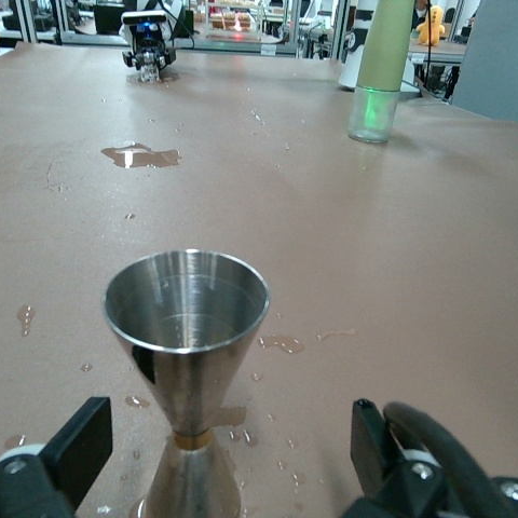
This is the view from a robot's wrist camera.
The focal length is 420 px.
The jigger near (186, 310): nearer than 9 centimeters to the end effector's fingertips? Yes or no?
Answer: Yes
